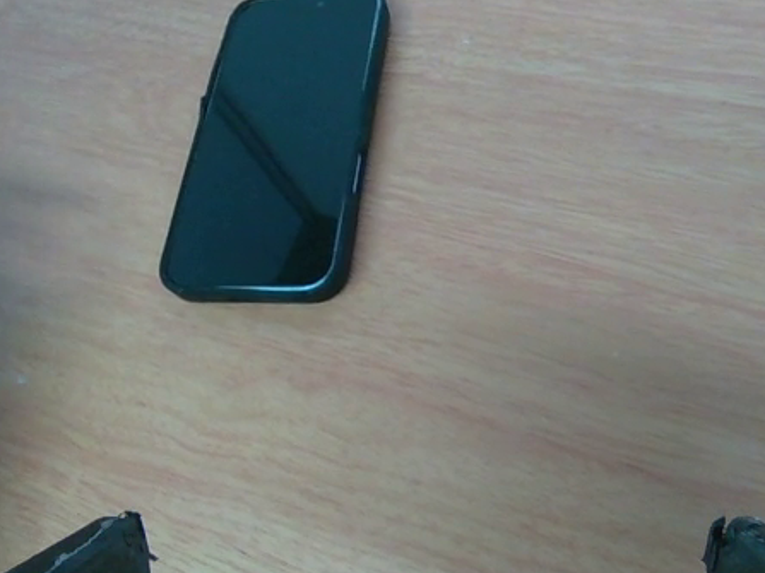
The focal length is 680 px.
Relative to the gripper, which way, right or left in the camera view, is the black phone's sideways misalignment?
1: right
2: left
2
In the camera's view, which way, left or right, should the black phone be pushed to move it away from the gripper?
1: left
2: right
1
